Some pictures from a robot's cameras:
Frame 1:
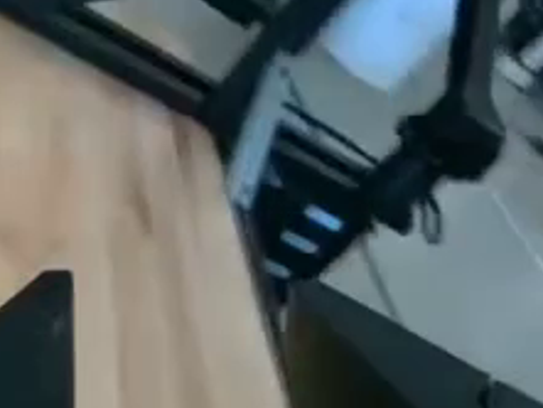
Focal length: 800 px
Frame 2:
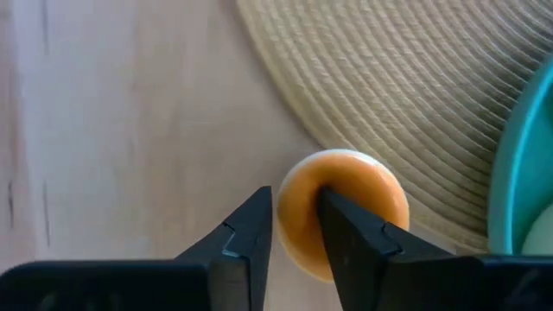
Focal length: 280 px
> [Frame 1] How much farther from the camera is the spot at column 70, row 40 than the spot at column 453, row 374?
I'd say 62.0 cm.
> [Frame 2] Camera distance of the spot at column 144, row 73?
10.9 cm, roughly.
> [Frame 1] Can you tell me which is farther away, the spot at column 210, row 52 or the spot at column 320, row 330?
The spot at column 210, row 52 is more distant.
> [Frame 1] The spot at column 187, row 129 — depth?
Depth: 77.3 cm.
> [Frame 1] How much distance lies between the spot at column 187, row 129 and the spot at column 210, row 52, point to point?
About 9.7 cm, straight-line.
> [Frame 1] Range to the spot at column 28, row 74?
Depth: 63.1 cm.
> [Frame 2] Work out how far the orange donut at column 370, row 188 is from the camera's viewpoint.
Roughly 9.3 cm.
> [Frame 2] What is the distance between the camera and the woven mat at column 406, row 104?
Roughly 11.9 cm.
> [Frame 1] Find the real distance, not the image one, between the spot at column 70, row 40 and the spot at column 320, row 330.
About 65.7 cm apart.
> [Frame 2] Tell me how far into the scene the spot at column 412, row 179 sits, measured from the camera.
It's about 12.1 cm away.
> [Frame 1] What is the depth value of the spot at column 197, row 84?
About 80.7 cm.
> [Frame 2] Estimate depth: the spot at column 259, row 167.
Approximately 11.5 cm.
